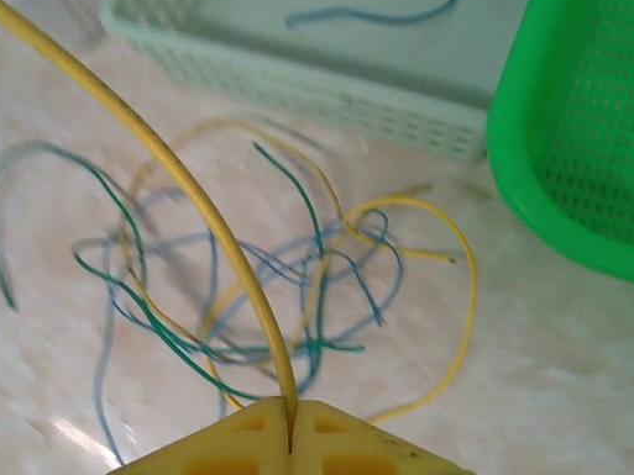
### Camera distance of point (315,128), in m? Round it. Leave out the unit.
0.34

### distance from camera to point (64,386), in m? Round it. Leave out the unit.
0.32

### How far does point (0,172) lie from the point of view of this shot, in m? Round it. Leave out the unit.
0.37

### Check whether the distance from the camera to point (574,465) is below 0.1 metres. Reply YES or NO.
NO

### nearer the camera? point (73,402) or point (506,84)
point (506,84)

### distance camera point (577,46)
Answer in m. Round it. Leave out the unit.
0.33

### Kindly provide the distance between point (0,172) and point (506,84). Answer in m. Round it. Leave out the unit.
0.36

